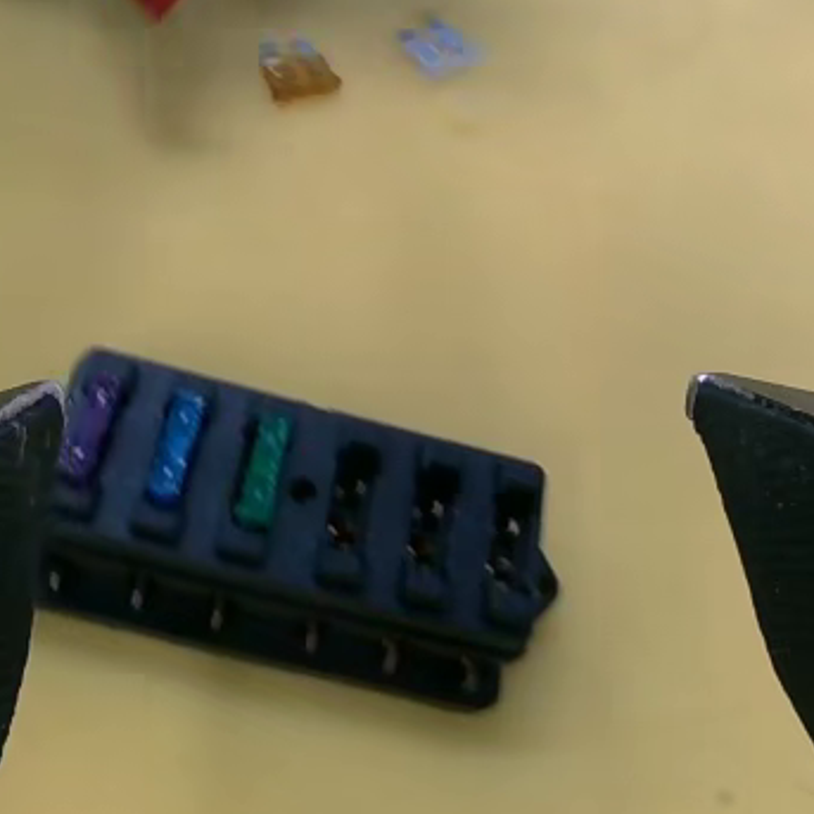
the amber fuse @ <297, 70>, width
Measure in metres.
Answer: about 0.018 m
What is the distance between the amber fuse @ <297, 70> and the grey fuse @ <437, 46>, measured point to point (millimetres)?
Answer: about 45 mm
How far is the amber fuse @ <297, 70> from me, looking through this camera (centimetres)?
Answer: about 24.1 cm
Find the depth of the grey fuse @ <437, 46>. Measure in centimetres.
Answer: about 25.8 cm
